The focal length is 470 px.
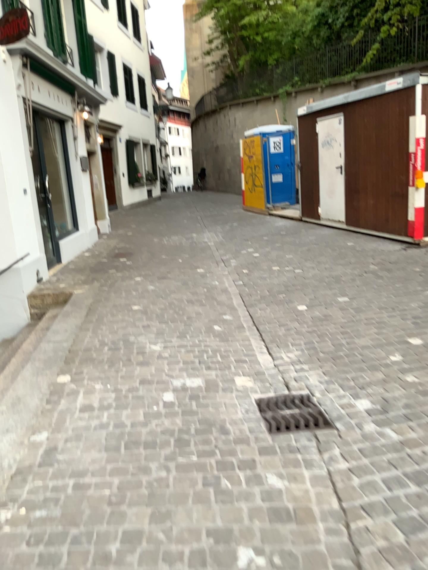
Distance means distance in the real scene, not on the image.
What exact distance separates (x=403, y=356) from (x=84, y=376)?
7.69ft

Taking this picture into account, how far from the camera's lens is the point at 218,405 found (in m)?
2.96

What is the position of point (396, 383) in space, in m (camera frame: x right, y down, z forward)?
(1.20, 0.66, 3.12)

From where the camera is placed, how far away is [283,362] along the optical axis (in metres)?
3.61

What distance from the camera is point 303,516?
197cm

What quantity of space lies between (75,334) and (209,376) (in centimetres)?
153

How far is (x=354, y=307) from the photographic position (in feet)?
15.4

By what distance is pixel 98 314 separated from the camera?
4852mm

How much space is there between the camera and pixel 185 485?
2.18 meters

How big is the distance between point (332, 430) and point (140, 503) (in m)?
1.14

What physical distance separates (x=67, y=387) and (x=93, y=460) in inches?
37.2

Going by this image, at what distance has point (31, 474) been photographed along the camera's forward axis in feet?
7.49

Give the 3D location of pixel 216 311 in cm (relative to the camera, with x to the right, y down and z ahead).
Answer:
(1, 29, 484)

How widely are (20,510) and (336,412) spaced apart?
5.81 feet

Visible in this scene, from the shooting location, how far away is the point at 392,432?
101 inches

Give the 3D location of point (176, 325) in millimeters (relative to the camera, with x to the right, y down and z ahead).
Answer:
(-365, 394, 4461)

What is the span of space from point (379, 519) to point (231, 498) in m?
0.62

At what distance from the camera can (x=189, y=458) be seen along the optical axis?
93.7 inches
